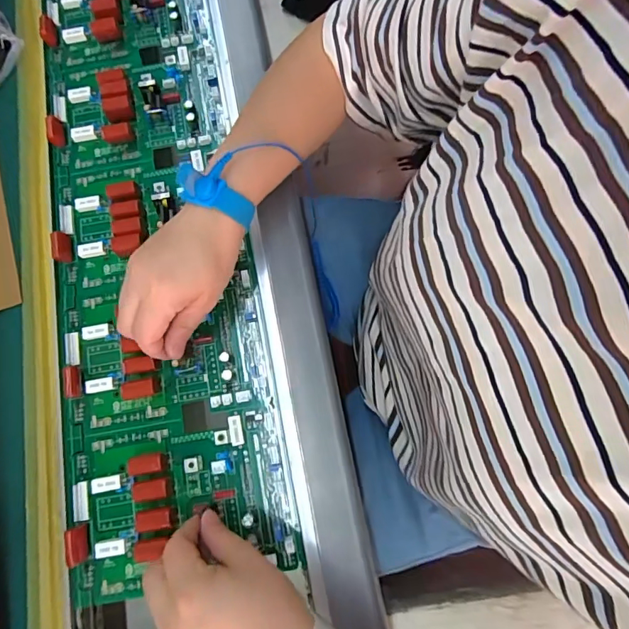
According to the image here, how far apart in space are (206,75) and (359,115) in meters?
0.166

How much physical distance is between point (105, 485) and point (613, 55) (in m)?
0.409

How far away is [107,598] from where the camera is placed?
348mm

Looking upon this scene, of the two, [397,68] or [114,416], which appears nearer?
[397,68]

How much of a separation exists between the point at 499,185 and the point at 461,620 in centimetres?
51.6

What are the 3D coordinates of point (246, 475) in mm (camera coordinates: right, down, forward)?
(-56, 125, 369)

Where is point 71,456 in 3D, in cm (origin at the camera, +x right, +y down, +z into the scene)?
(-20.0, 11.4, 36.5)

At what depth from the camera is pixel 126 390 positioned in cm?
35.6

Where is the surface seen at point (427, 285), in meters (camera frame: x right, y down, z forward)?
(0.069, -0.019, 0.291)

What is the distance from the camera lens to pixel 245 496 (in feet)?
1.197

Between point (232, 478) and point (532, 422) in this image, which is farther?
point (232, 478)

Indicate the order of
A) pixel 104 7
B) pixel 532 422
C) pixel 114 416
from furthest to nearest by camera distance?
pixel 104 7
pixel 114 416
pixel 532 422

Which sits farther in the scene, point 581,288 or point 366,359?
point 366,359

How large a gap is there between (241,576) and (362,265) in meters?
0.357

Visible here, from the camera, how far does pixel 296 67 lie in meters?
0.356

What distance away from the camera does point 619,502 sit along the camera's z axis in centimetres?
21.3

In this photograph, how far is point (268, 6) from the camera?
2.261 ft

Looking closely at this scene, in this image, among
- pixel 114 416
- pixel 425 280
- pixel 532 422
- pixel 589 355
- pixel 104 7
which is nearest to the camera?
pixel 589 355

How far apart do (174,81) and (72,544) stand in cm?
41.2

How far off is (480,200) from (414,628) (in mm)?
505

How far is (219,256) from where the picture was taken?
12.52 inches

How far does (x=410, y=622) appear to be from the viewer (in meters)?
0.556

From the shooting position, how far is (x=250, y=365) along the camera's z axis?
38.4 cm
